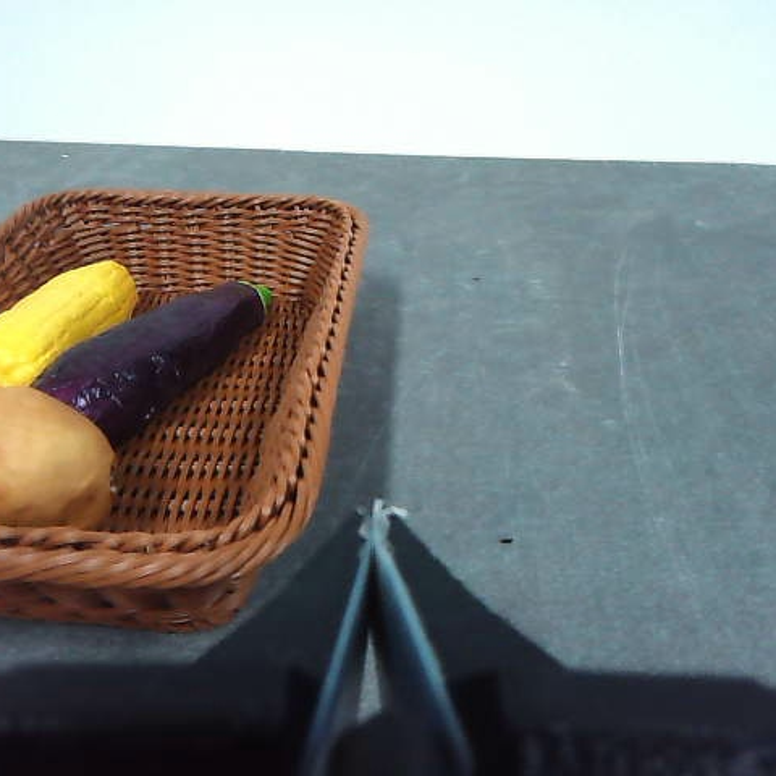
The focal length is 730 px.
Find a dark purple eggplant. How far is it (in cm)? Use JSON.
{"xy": [126, 372], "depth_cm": 29.8}
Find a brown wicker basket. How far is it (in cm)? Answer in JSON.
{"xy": [219, 480], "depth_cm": 30.1}
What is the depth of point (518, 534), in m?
0.30
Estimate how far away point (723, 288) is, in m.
0.49
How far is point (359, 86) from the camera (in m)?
0.69
